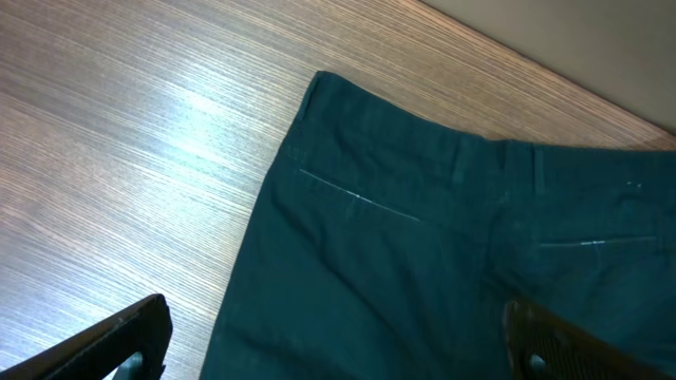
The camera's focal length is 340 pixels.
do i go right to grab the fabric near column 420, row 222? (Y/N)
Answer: Y
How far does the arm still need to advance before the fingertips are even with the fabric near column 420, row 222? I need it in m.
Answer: Something like 0.218 m.
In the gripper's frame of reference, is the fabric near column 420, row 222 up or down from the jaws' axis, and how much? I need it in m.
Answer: You'd move 0.104 m down.
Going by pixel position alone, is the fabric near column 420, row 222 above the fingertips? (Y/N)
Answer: Y.
